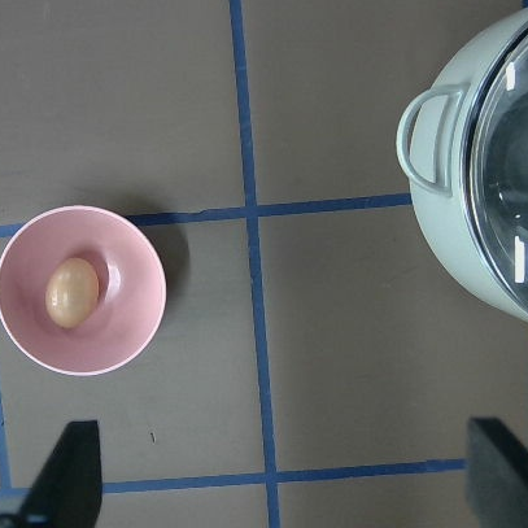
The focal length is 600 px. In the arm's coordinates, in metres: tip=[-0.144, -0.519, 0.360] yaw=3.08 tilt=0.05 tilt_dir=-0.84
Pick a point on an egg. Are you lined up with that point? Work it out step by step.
Egg: pixel (72, 292)
Going straight down, the gripper lands at: (263, 256)
Offset right in the picture ≈ -0.157 m
Offset up in the picture ≈ -0.024 m
Picture right, in the arm's axes = (cos(yaw), sin(yaw)) = (cos(3.08), sin(3.08)) = (-0.998, 0.062)
Picture up, in the arm's axes = (-sin(yaw), cos(yaw)) = (-0.062, -0.998)
Move = offset right × picture right + offset up × picture up = -0.157 × (-0.998, 0.062) + (-0.024) × (-0.062, -0.998) = (0.158, 0.014) m
New position = tip + move = (-0.144, -0.519) + (0.158, 0.014) = (0.014, -0.505) m
Length of the move = √(0.158² + 0.014²) = 0.159 m
Lined up (within 0.02 m)? 0.159 ≥ 0.02, so no
